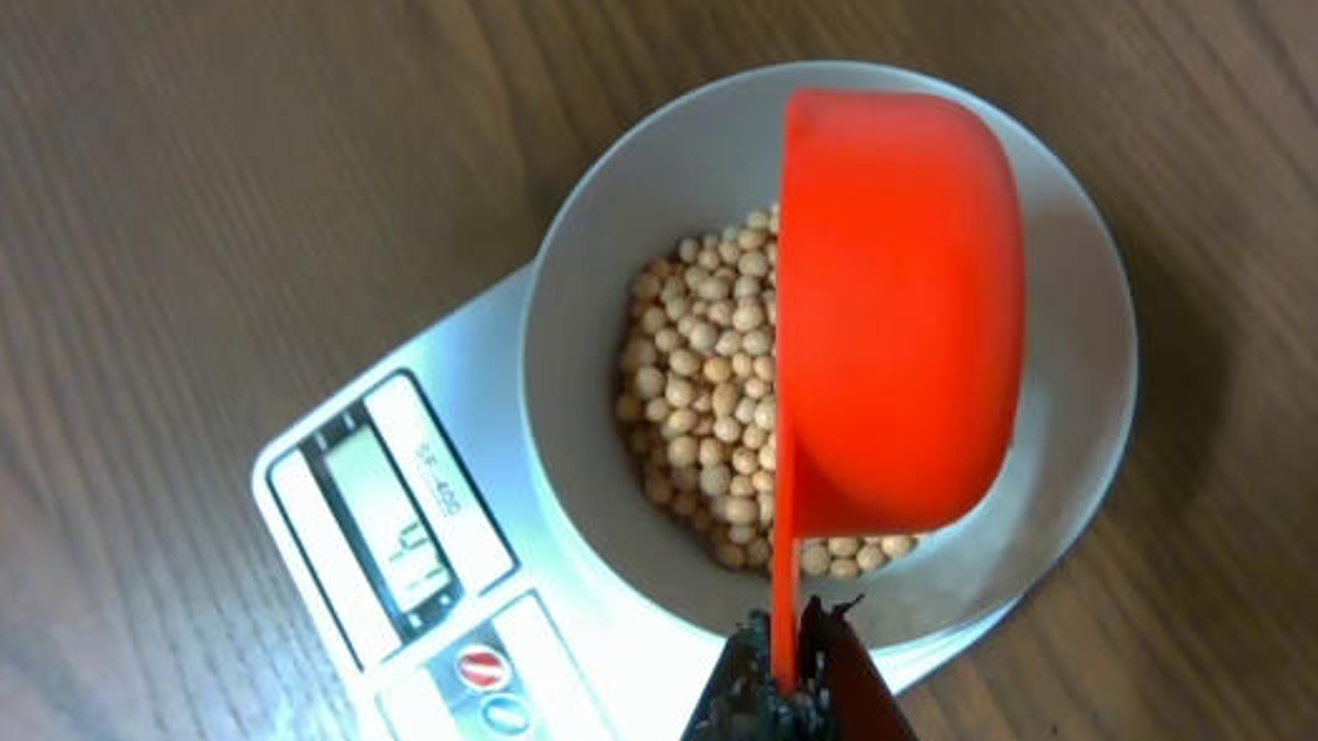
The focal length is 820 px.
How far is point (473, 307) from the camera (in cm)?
23.1
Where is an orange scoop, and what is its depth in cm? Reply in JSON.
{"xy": [902, 307], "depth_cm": 9.2}
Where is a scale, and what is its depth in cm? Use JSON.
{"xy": [493, 641], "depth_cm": 21.7}
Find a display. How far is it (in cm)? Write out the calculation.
Pixel: (382, 508)
Endpoints: (346, 439), (426, 598)
Apparent span = sqrt((426 - 346)^2 + (598 - 439)^2) = 178 px
Physical span: about 5.1 cm
Depth = focal length * physical span / apparent span = 820 * 5.1 / 178 = 23.5 cm
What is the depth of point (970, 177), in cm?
9.7
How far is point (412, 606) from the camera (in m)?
0.222
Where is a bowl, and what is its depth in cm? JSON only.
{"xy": [689, 169], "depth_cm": 18.3}
